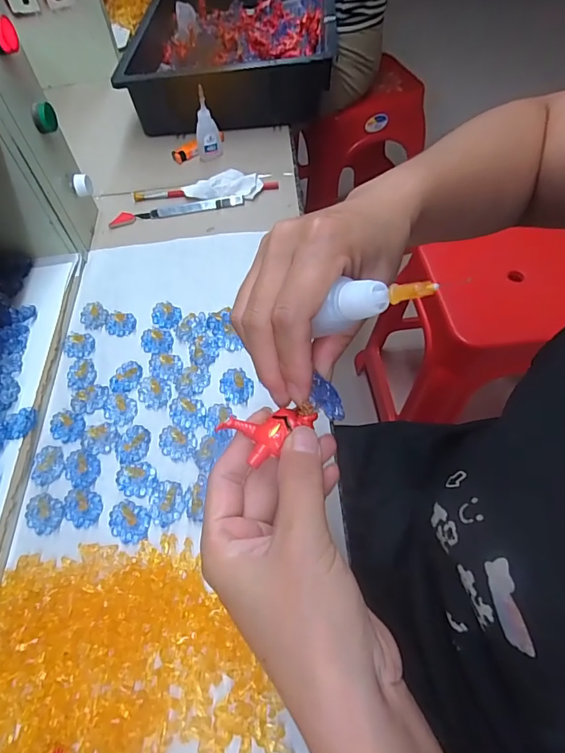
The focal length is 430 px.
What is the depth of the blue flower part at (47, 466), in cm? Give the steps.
Opposite edges: (46, 445), (46, 486)
Actual size across the line of sight ≈ 3.7 cm
Apparent size = 486 - 445 = 41 px
Distance from the camera = focal length · actual size / apparent size = 430 · 3.7 / 41 = 38.8 cm
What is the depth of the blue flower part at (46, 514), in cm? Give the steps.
Opposite edges: (44, 493), (44, 535)
Actual size across the line of sight ≈ 3.7 cm
Apparent size = 535 - 493 = 42 px
Distance from the camera = focal length · actual size / apparent size = 430 · 3.7 / 42 = 37.9 cm
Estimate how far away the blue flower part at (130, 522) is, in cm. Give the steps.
Opposite edges: (128, 500), (128, 544)
Actual size across the line of sight ≈ 3.6 cm
Apparent size = 544 - 500 = 44 px
Distance from the camera = focal length · actual size / apparent size = 430 · 3.6 / 44 = 35.2 cm
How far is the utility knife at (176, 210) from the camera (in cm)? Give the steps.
Opposite edges: (110, 221), (242, 197)
Actual size across the line of sight ≈ 17.7 cm
Apparent size = √((242 - 110)² + (221 - 197)²) = 134 px
Distance from the camera = focal length · actual size / apparent size = 430 · 17.7 / 134 = 56.8 cm
